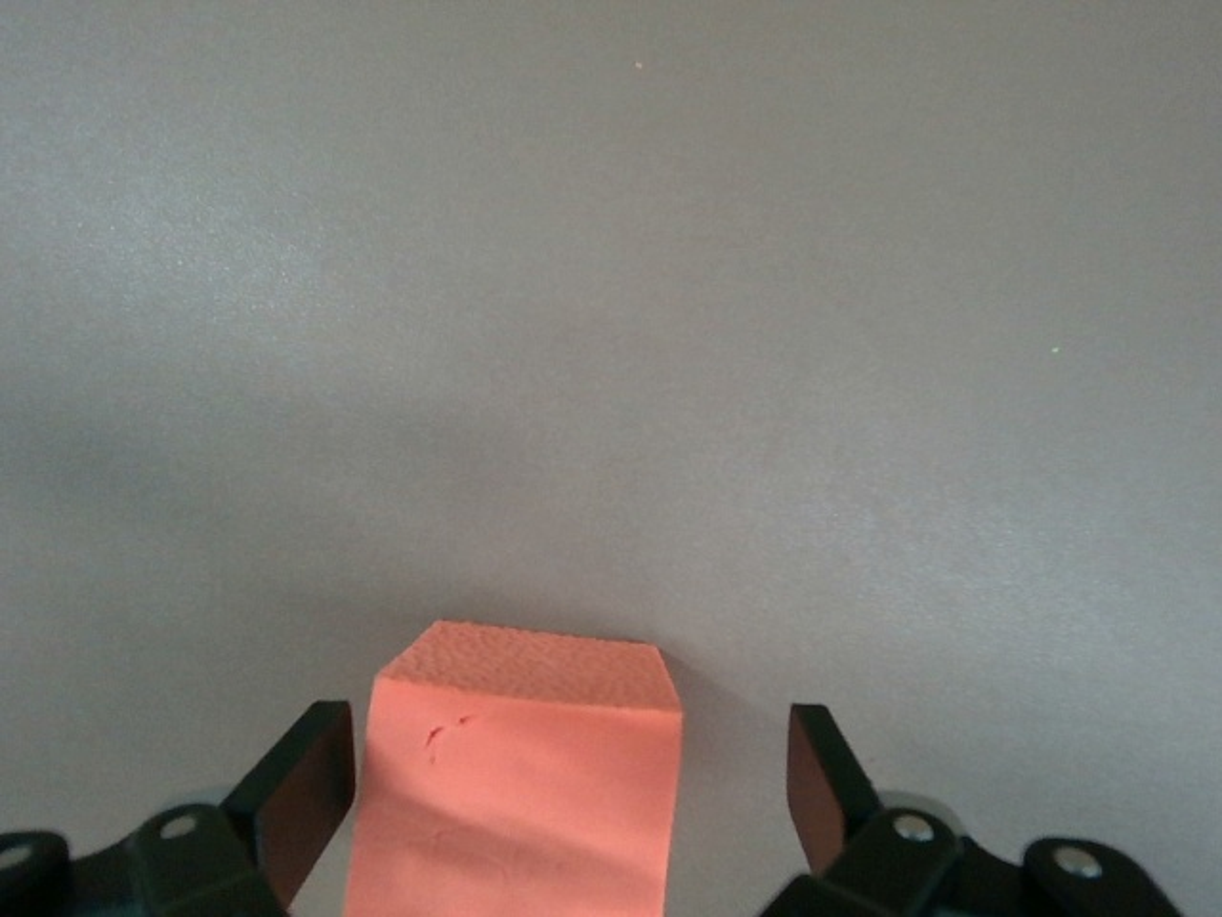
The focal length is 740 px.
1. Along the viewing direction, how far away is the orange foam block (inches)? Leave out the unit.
5.1
